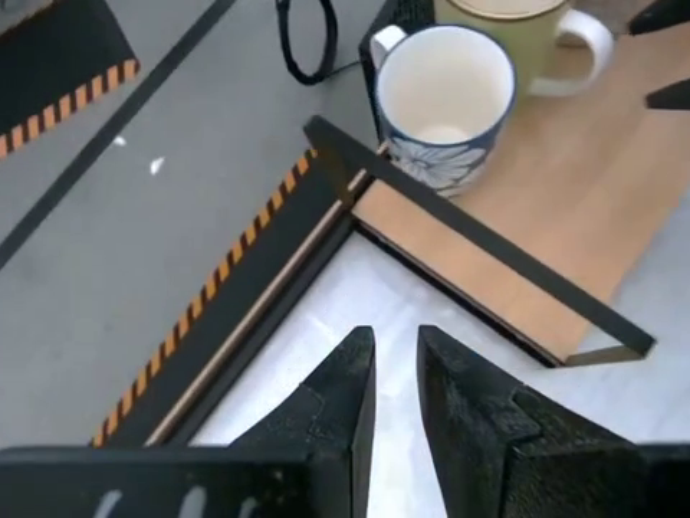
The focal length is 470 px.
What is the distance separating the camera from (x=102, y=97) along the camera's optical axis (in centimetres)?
160.8

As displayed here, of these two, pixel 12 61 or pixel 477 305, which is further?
pixel 12 61

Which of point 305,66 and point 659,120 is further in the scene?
point 305,66

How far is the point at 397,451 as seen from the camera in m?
0.37

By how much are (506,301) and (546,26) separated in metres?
0.18

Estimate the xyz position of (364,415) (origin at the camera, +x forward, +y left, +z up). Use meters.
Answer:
(0.068, -0.003, -0.023)

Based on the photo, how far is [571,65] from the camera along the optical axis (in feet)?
1.11

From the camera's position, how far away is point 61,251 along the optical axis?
1.48 meters

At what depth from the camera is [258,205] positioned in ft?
4.56

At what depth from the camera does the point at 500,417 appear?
0.204 feet

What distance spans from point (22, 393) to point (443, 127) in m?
1.56

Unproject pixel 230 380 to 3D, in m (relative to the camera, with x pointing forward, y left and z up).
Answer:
(0.397, 0.097, -0.103)

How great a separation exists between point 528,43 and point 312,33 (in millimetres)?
1345

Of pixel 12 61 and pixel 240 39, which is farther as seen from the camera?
pixel 12 61

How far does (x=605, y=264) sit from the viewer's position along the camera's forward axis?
13.02 inches

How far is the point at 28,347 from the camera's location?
4.621 feet

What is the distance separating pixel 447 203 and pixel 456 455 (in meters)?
0.16

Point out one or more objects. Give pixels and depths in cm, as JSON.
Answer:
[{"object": "black frame rail", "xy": [472, 238], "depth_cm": 22.2}]
